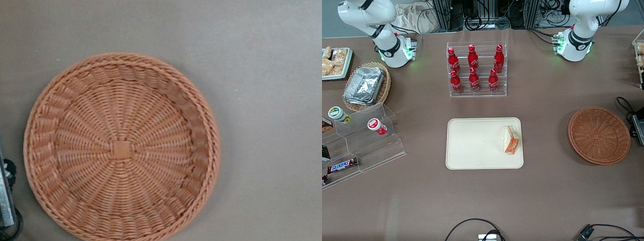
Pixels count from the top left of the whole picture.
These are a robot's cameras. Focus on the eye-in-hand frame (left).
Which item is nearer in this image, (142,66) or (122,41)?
(142,66)

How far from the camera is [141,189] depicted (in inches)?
24.40

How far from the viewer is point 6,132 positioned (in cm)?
62.5

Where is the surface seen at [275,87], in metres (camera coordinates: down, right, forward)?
(-0.050, 0.178, 0.631)

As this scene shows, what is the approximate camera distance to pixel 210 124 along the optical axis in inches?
22.56

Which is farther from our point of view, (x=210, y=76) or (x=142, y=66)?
(x=210, y=76)

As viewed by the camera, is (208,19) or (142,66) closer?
(142,66)

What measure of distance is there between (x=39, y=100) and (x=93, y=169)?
0.14 metres

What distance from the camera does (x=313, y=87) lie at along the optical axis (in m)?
0.63

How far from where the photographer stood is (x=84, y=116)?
0.61 m

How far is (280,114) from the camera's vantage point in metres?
0.63

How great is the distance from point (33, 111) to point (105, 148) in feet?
0.40

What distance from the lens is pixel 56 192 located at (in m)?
0.60

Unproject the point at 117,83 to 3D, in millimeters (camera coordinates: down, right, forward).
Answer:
(-56, -67, 606)

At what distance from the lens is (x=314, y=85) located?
63.2 centimetres

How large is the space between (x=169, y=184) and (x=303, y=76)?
26.6cm

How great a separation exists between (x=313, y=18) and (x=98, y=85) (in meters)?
0.34
